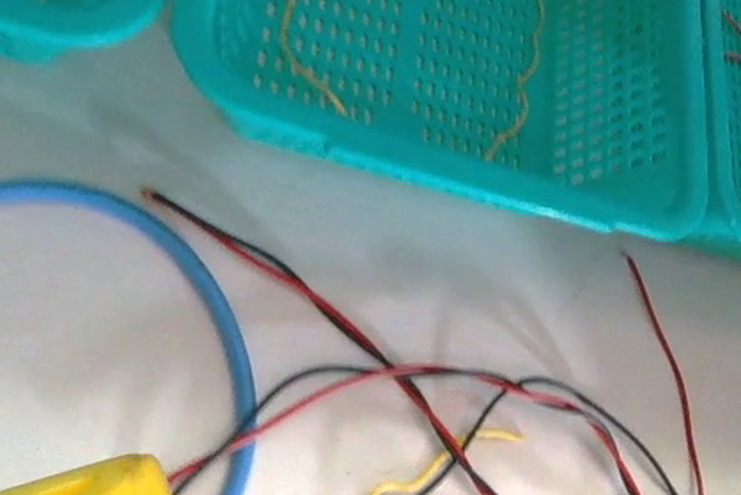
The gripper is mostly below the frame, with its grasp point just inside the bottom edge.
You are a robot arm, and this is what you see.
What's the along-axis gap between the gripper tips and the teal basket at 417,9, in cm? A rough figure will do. Around 37 cm forward.
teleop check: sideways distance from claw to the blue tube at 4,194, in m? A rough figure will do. 0.19 m left, roughly.
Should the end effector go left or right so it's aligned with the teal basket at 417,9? Left.
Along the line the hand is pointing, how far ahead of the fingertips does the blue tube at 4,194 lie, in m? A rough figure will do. Estimated 0.20 m.
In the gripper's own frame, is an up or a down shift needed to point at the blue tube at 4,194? The gripper should go down.
